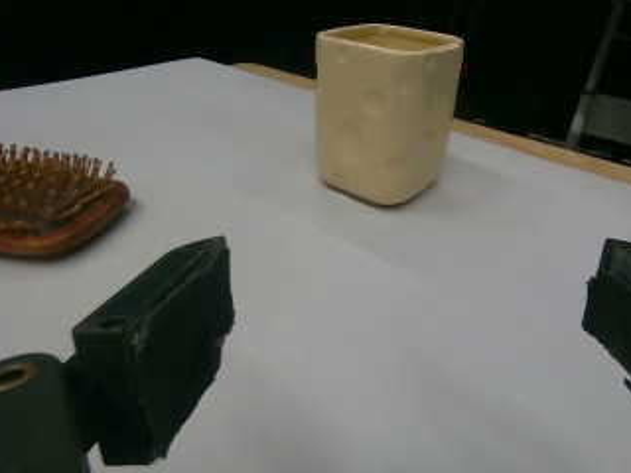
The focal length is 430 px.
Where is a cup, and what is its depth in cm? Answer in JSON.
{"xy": [389, 111], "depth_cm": 27.0}
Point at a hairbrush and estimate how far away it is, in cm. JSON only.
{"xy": [32, 202], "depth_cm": 24.7}
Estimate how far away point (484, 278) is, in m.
0.257
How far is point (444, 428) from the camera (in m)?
0.175
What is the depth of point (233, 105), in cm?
48.7
